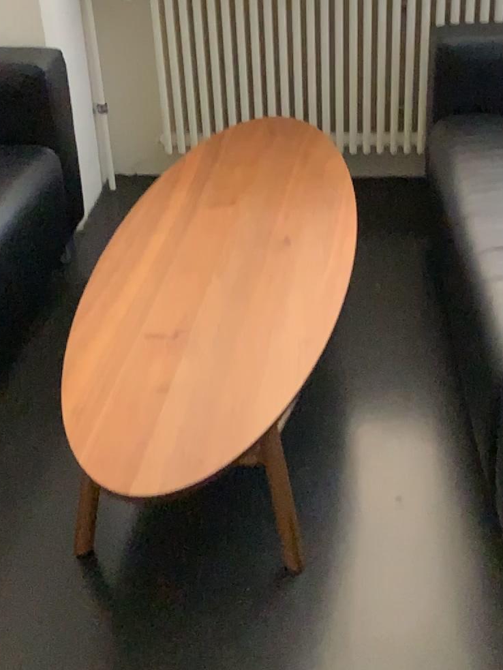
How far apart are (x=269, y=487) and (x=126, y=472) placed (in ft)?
1.39

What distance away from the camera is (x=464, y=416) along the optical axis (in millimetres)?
2569

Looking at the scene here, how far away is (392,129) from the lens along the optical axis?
361 cm

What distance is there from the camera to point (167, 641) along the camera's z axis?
203 centimetres

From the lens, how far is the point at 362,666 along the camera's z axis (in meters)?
1.96

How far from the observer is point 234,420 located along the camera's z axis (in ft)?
6.35

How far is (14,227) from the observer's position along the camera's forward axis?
2746 millimetres

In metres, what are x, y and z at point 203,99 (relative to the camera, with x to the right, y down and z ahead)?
(-0.16, -0.80, 3.63)

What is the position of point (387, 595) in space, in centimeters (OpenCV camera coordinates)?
(26, 50, 211)

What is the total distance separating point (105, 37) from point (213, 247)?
1.33 m

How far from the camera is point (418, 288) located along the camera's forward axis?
10.5 feet

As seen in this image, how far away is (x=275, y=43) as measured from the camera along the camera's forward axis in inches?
138

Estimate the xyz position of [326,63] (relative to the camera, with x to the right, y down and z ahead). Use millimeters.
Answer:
(245, -894, 3513)

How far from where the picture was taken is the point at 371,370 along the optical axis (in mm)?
2788
